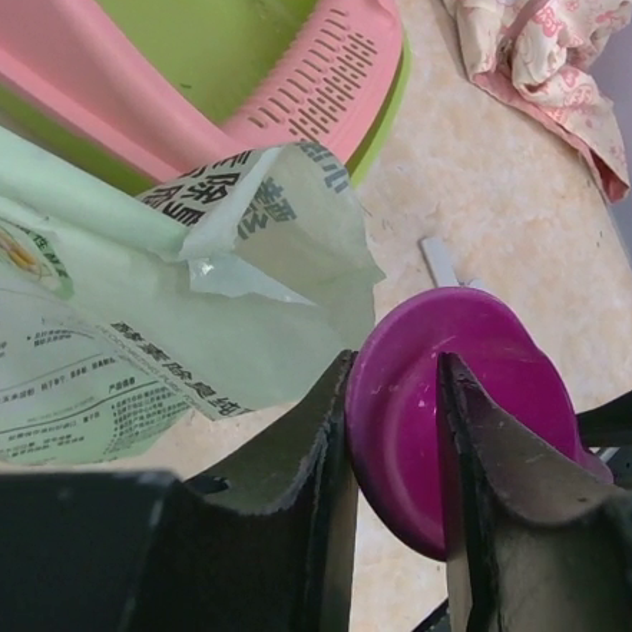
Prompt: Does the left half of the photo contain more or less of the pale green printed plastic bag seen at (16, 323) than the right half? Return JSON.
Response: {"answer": "more"}

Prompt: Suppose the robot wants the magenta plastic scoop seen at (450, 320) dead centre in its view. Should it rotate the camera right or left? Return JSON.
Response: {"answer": "right"}

